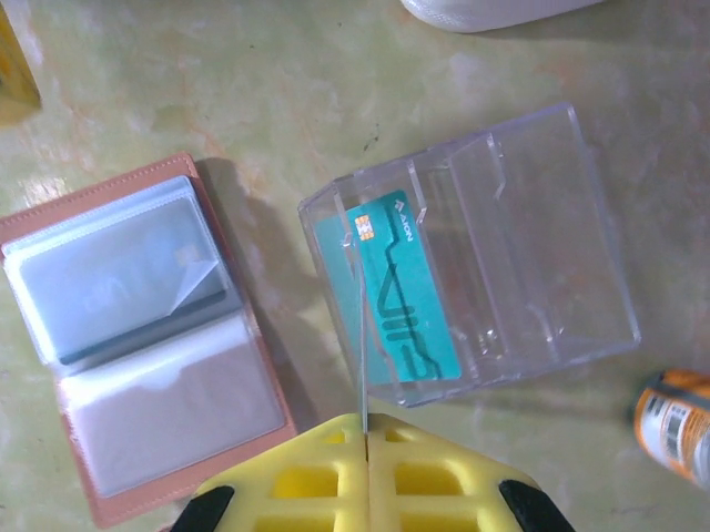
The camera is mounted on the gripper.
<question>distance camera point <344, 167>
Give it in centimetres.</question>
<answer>Point <344, 167> sits about 22.7 centimetres away.</answer>
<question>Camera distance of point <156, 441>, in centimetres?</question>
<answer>Estimated at 20.8 centimetres.</answer>
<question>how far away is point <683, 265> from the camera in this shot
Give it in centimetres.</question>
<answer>24.1 centimetres from the camera.</answer>
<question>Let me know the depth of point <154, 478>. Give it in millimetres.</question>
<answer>I'd estimate 207 millimetres.</answer>
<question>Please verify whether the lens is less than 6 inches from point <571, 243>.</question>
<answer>No.</answer>
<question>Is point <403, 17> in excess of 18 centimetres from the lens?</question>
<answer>Yes.</answer>
